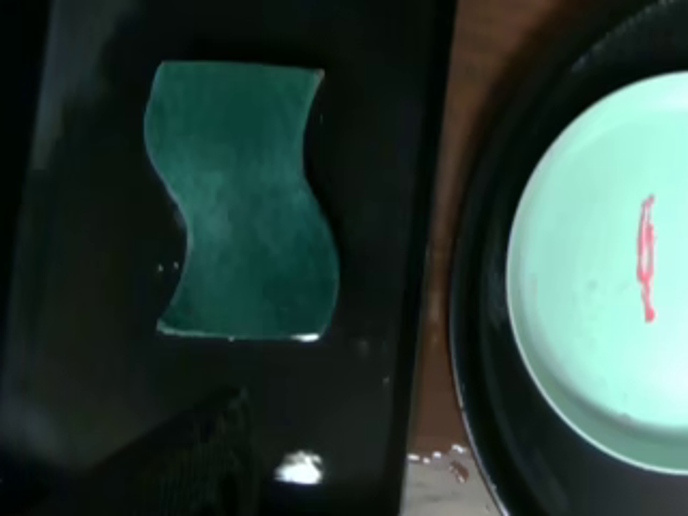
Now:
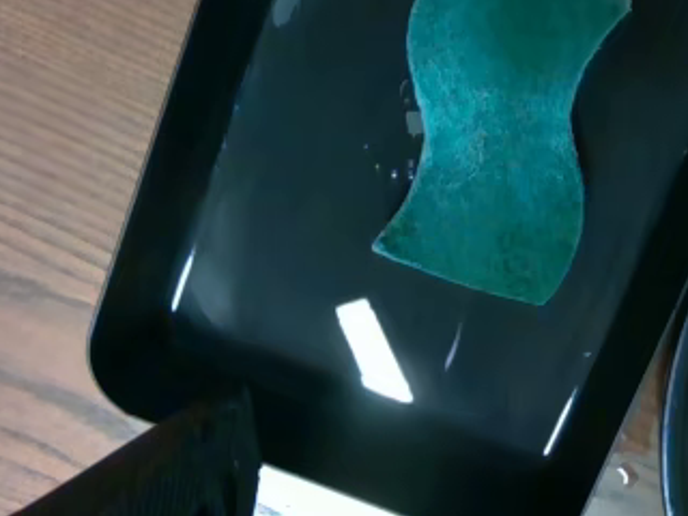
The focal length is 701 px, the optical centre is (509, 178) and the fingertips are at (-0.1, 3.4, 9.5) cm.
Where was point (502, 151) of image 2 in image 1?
[247, 218]
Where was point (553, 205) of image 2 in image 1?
[305, 251]
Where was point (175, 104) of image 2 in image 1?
out of view
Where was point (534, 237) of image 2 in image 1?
[295, 281]
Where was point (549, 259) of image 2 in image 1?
[314, 295]
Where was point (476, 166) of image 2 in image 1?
[227, 236]
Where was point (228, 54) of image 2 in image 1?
out of view
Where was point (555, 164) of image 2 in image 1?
[299, 217]
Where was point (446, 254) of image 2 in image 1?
[222, 316]
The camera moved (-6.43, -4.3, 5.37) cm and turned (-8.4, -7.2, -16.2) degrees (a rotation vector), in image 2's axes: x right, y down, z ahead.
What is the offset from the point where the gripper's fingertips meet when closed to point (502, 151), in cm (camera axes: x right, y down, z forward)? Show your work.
In image 1: (247, 218)
Lens distortion: small
Corrected for the turn = (247, 218) rotated by (8.4, 7.2, 16.2) degrees = (354, 56)
Parallax in x = 354 − 502 = -148 px
Pixels from centre = 354 − 509 = -155 px
Depth = (focal length × move right − pixels from centre × move ahead) ÷ parallax = (701 × (-6.43) − (-155) × 5.37) ÷ (-148) = (-4507.43 − (-832.35)) ÷ (-148) = -3675.08 ÷ (-148) = 24.8 cm
Right of the camera = (x − centre x) × depth ÷ focal length = (502 − 509) × 24.8 ÷ 701 = -0.2 cm
Down from the camera = (y − centre y) × depth ÷ focal length = (151 − 178) × 24.8 ÷ 701 = -1.0 cm
From the fingertips = (right, down, depth) − fingertips = (-0.2, -1.0, 24.8) − (-0.1, 3.4, 9.5) = (-0.1, -4.4, 15.3) cm
Between the fingers? no
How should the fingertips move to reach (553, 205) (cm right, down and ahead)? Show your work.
In image 1: (305, 251)
Lens distortion: small
Corrected for the turn = (305, 251) rotated by (8.4, 7.2, 16.2) degrees = (399, 103)
Parallax in x = 399 − 553 = -154 px
Pixels from centre = 399 − 509 = -110 px
Depth = (focal length × move right − pixels from centre × move ahead) ÷ parallax = (701 × (-6.43) − (-110) × 5.37) ÷ (-154) = (-4507.43 − (-590.7)) ÷ (-154) = -3916.73 ÷ (-154) = 25.4 cm
Right of the camera = (x − centre x) × depth ÷ focal length = (553 − 509) × 25.4 ÷ 701 = 1.6 cm
Down from the camera = (y − centre y) × depth ÷ focal length = (205 − 178) × 25.4 ÷ 701 = 1.0 cm
From the fingertips = (right, down, depth) − fingertips = (1.6, 1.0, 25.4) − (-0.1, 3.4, 9.5) = (1.7, -2.4, 15.9) cm
Between the fingers? no
